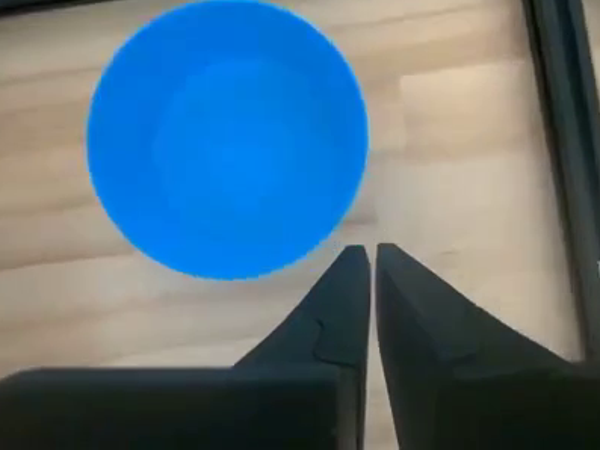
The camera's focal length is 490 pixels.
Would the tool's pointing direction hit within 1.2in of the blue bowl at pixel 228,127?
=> No.
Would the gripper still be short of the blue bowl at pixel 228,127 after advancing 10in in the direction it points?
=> No.
